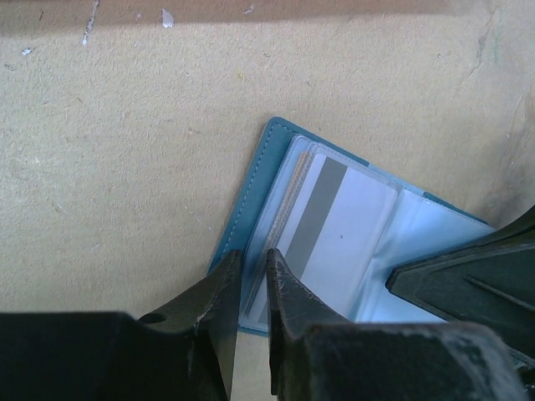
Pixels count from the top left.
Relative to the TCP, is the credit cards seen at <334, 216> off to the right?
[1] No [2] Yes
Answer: [2] Yes
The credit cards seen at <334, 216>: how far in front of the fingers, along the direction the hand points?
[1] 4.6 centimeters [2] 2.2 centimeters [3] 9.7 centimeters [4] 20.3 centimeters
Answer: [2] 2.2 centimeters
